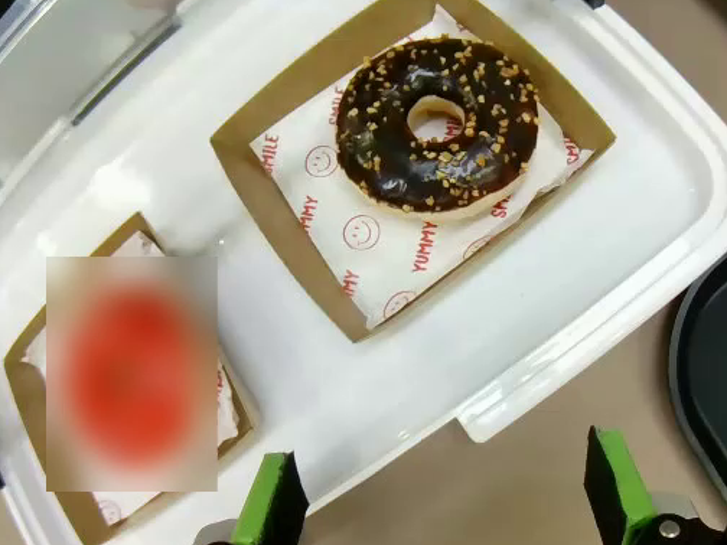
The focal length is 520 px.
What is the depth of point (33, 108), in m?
0.259
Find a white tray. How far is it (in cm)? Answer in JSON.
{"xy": [646, 221], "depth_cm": 22.2}
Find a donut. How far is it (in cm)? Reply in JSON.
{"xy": [463, 78], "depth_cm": 21.5}
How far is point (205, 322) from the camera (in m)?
0.238
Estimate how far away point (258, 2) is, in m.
0.283
